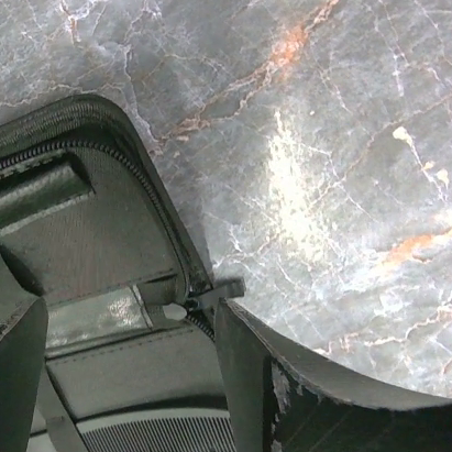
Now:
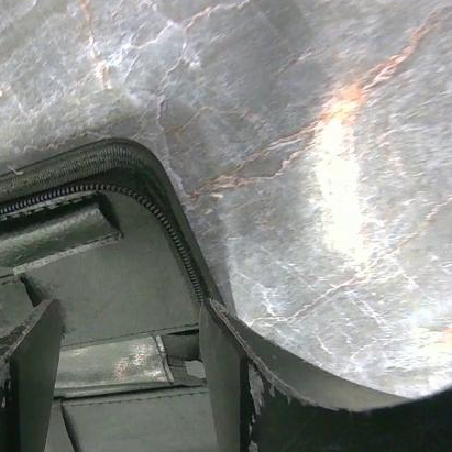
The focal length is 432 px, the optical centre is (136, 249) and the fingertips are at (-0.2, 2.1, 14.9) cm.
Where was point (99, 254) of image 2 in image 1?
[73, 213]
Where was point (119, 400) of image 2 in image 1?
[102, 352]
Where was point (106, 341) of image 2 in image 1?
[84, 297]
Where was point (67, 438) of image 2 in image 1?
[55, 395]
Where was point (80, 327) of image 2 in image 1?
[58, 286]
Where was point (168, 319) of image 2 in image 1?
[143, 268]
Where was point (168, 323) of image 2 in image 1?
[144, 272]
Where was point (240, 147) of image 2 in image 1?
[201, 91]
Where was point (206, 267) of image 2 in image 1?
[176, 213]
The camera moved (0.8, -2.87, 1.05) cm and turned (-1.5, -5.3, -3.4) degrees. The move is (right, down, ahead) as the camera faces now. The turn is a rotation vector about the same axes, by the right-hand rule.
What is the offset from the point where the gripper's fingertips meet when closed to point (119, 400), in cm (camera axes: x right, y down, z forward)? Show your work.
Match in image 1: (102, 352)
Lens distortion: small
Without the rotation = (102, 352) rotated by (1.5, 5.3, 3.4) degrees = (136, 339)
Disparity in y = 339 - 400 = -61 px
Pixels from centre = 339 - 249 = 90 px
Depth = (focal length * move down - pixels from centre * move ahead) / disparity = (432 * (-2.87) - 90 * 1.05) / (-61) = (-1239.84 - 94.5) / (-61) = -1334.34 / (-61) = 21.9 cm
Right of the camera = (x - centre x) * depth / focal length = (119 - 136) * 21.9 / 432 = -0.9 cm
Down from the camera = (y - centre y) * depth / focal length = (400 - 249) * 21.9 / 432 = 7.7 cm
Offset = (right, down, depth) - fingertips = (-0.9, 7.7, 21.9) - (-0.2, 2.1, 14.9) = (-0.7, 5.6, 7.0) cm
Would the fingertips close on that exact spot? no
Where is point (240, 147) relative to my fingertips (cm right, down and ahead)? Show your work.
Match in image 1: (201, 91)
Lens distortion: small
Without the rotation = (201, 91) rotated by (1.5, 5.3, 3.4) degrees = (253, 80)
Disparity in y = 80 - 147 = -67 px
Pixels from centre = 80 - 249 = -169 px
Depth = (focal length * move down - pixels from centre * move ahead) / disparity = (432 * (-2.87) - (-169) * 1.05) / (-67) = (-1239.84 - (-177.45)) / (-67) = -1062.39 / (-67) = 15.9 cm
Right of the camera = (x - centre x) * depth / focal length = (240 - 136) * 15.9 / 432 = 3.8 cm
Down from the camera = (y - centre y) * depth / focal length = (147 - 249) * 15.9 / 432 = -3.8 cm
Offset = (right, down, depth) - fingertips = (3.8, -3.8, 15.9) - (-0.2, 2.1, 14.9) = (4.0, -5.9, 1.0) cm
Would the fingertips close on that exact spot? no
